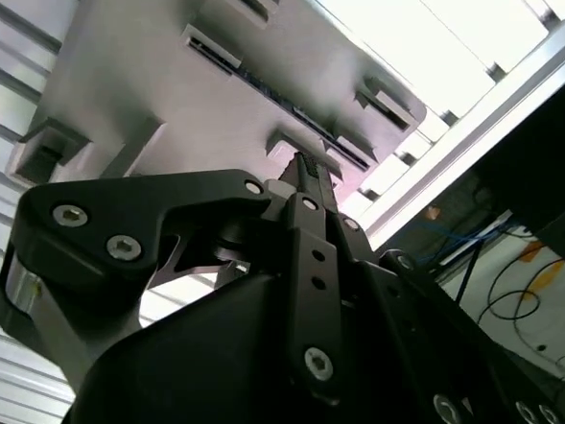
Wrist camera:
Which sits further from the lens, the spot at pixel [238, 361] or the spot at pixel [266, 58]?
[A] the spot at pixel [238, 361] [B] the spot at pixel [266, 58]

B

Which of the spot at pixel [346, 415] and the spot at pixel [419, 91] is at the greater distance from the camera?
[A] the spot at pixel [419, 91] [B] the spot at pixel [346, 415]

A

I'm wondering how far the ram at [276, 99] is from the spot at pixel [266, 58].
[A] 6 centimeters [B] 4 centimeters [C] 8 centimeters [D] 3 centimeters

D

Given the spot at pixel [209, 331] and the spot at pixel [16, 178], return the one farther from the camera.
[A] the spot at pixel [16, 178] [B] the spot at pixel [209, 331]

A

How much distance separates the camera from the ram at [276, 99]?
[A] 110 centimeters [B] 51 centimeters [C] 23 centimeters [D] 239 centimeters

C

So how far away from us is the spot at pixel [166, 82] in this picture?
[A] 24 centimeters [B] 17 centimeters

A

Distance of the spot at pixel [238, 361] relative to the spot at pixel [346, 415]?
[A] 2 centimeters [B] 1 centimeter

A

